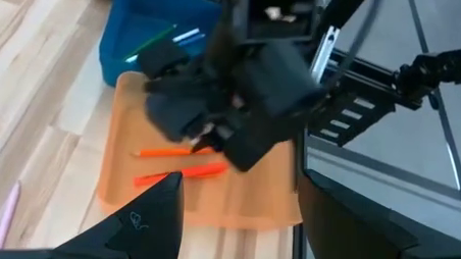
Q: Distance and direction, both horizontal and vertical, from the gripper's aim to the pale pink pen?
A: left by 0.237 m, down by 0.153 m
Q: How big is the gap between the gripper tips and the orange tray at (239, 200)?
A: roughly 0.368 m
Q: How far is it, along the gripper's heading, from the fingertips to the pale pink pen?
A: roughly 0.227 m
